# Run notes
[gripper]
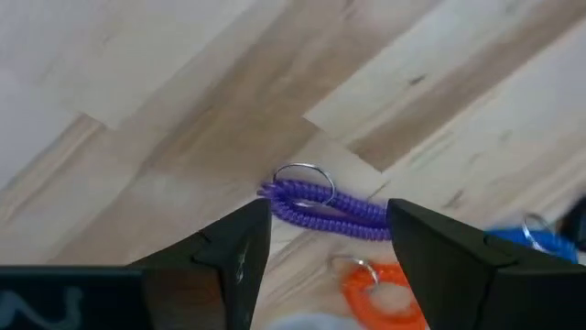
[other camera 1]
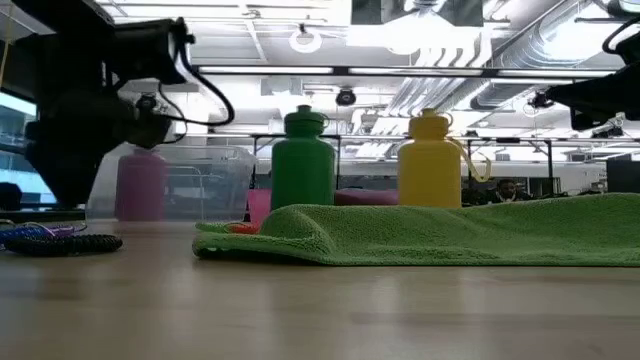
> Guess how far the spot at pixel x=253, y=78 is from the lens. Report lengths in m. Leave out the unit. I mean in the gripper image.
0.131
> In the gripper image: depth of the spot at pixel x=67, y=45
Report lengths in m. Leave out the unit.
0.113
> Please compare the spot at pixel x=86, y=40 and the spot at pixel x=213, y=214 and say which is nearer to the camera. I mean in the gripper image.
spot at pixel x=86, y=40
